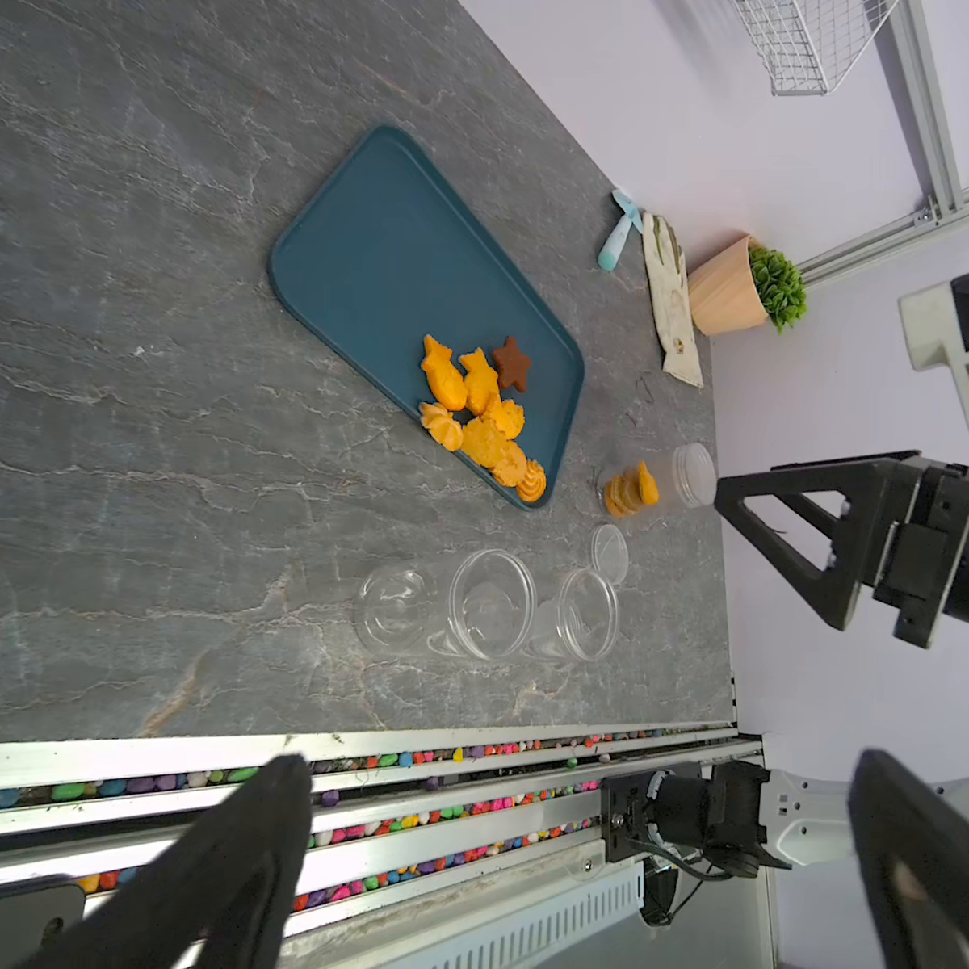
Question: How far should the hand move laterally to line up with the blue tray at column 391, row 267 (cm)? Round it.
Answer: left: 15

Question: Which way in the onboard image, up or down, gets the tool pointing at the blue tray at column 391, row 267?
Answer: up

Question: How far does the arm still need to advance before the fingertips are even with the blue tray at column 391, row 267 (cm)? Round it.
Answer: 42

